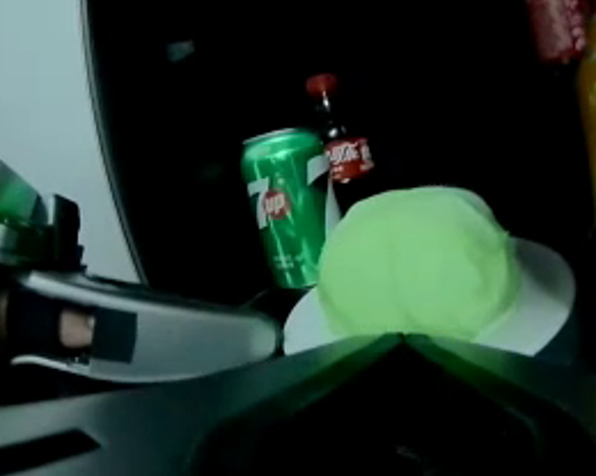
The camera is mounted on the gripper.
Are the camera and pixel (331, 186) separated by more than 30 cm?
Nope.
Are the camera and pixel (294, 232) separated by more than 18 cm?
Yep.
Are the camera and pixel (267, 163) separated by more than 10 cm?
Yep.
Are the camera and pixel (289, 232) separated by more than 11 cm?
Yep.
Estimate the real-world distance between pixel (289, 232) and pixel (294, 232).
3 mm.
